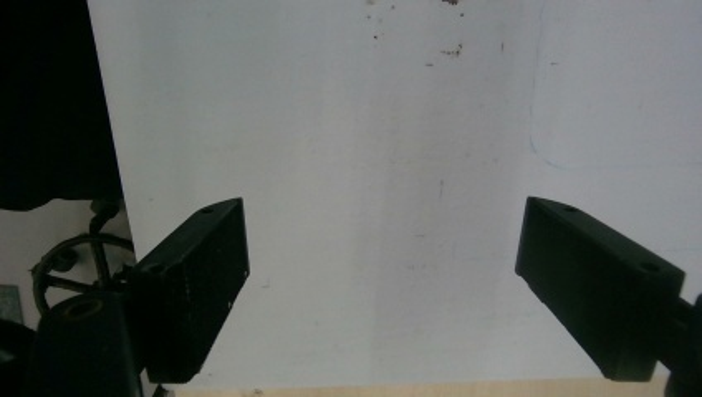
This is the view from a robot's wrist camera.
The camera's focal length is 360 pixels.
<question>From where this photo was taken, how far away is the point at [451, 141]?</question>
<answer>26.4 centimetres from the camera.</answer>
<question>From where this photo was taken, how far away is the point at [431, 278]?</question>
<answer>29.4 centimetres from the camera.</answer>
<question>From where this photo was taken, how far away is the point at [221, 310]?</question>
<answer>8.4 centimetres from the camera.</answer>
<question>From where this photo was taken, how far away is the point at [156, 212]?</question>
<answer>27.0 centimetres from the camera.</answer>
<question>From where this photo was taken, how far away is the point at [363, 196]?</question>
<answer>27.3 centimetres from the camera.</answer>
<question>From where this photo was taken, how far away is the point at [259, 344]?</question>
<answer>30.6 centimetres from the camera.</answer>
